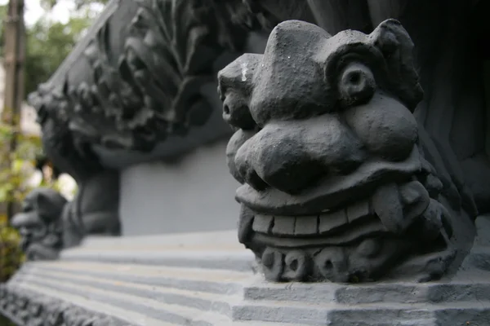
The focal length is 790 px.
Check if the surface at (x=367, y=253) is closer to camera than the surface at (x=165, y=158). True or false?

true

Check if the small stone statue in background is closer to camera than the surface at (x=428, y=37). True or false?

false

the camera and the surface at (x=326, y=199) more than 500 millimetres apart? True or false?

true

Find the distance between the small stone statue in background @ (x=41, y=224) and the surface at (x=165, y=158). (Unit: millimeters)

It's about 564 millimetres.

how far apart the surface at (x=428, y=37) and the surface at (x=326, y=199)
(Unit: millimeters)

It comes to 246 millimetres.

